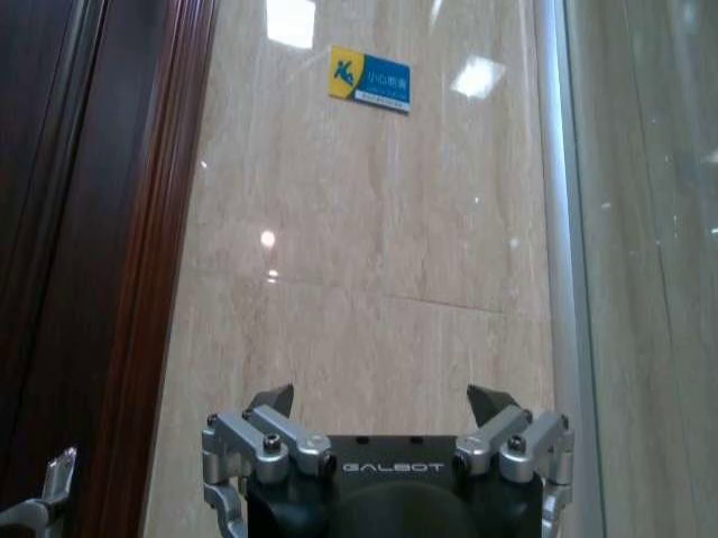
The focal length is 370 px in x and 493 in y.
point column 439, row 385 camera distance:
46 cm
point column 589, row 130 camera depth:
54 cm
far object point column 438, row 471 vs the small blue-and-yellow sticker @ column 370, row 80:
the small blue-and-yellow sticker @ column 370, row 80
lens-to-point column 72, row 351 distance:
46 cm
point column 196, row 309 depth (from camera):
42 cm
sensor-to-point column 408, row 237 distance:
49 cm
